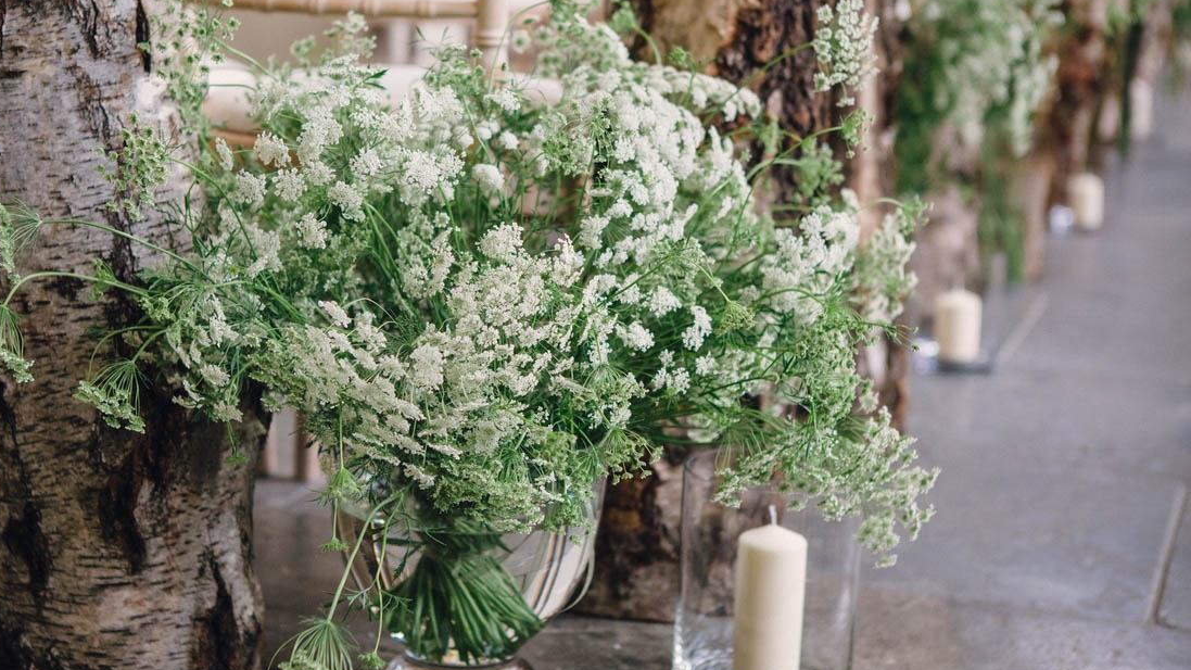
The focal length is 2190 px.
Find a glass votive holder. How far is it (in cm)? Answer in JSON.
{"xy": [762, 605], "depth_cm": 187.8}
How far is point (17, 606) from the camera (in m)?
1.809
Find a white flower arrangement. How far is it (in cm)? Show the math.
Pixel: (507, 293)
Endpoints: (9, 266), (891, 314)
Size in pixels = √((891 − 9)² + (314 − 266)²) = 883 px
Physical size ≈ 71.3 cm
Distance = focal length × physical size / size in pixels = 2190 × 71.3 / 883 = 176.8 cm
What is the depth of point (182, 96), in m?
1.784
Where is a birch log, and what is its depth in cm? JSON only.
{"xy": [725, 47], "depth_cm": 208.2}
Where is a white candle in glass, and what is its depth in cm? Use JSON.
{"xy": [769, 605], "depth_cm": 187.6}
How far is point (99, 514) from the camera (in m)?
1.781
